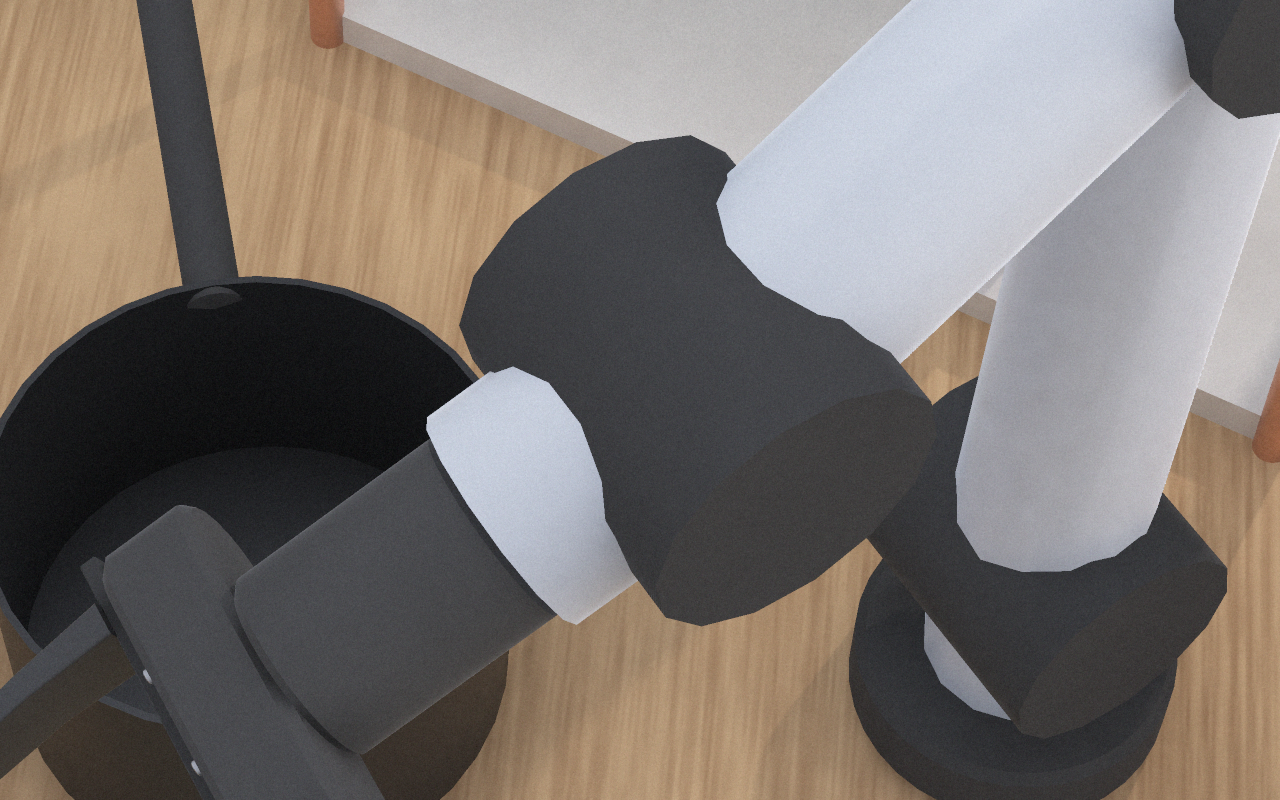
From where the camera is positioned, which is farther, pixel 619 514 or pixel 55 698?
pixel 55 698

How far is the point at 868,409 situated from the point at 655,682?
0.444 m

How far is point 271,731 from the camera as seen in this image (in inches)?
39.81

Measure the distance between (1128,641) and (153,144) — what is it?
504 millimetres

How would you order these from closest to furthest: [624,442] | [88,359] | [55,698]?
[624,442], [55,698], [88,359]

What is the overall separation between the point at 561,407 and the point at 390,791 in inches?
14.70

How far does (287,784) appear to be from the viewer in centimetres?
100.3

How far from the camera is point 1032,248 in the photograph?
1.158 m

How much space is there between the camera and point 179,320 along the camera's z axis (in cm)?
138.1

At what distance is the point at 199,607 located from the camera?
3.393ft

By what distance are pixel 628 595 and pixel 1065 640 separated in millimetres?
226

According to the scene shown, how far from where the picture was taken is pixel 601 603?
1030 mm

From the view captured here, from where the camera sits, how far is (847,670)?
1.417 metres

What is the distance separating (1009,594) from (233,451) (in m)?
0.351

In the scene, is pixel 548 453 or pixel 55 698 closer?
pixel 548 453

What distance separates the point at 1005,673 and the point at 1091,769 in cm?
8.8

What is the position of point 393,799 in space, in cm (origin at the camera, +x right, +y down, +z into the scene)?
(-9.3, 15.1, 134.4)

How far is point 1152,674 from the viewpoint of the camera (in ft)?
4.415

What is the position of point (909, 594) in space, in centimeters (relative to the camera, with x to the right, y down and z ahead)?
(10.6, 7.6, 139.7)

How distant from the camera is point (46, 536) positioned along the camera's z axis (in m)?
1.410

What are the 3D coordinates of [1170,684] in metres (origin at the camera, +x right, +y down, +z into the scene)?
(0.206, 0.110, 1.381)

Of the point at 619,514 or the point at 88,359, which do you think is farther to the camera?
the point at 88,359

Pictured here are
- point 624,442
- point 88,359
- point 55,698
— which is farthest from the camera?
point 88,359
